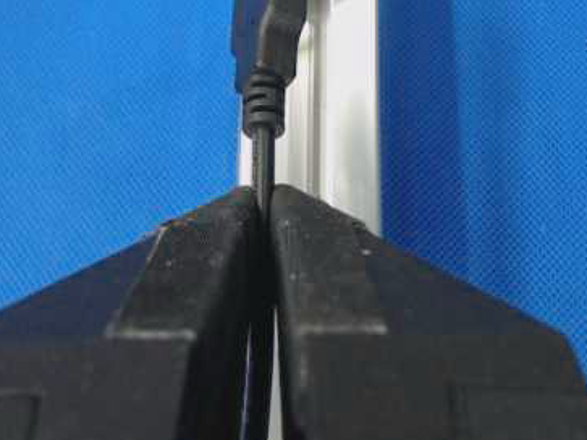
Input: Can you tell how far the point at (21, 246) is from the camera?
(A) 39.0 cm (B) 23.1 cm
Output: (B)
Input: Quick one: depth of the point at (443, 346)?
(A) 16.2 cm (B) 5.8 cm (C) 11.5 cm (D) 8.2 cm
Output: (D)
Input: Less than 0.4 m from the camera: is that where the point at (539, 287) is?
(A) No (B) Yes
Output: (B)
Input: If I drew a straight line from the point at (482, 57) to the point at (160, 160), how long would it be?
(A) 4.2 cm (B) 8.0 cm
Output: (B)
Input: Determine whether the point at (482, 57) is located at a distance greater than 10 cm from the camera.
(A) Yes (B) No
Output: (A)
